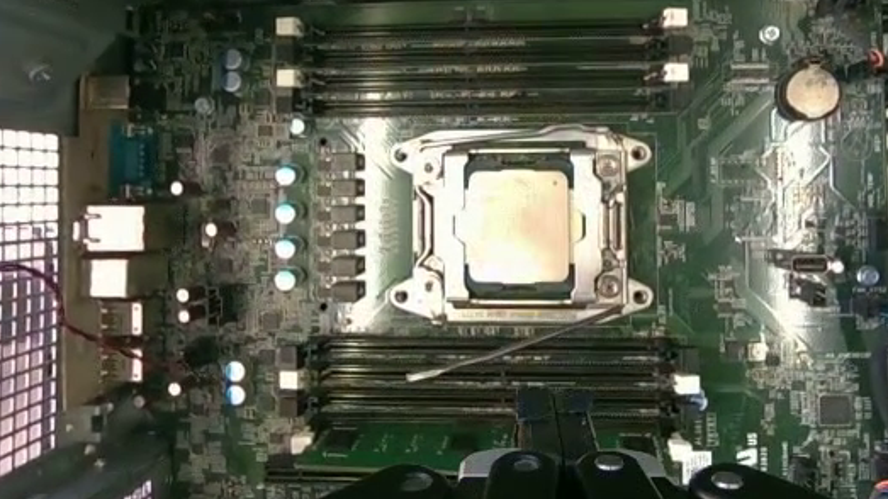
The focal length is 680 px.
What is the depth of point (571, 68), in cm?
26.6
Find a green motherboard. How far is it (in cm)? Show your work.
Pixel: (758, 199)
Edges: (173, 283), (884, 251)
Size in the image = sqrt((884 - 173)^2 + (283 - 251)^2) = 712 px
Physical size ≈ 28.0 cm
Distance from the camera = focal length * physical size / size in the image = 680 * 28.0 / 712 = 26.7 cm
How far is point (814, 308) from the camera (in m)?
0.258
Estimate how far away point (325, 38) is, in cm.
26.8
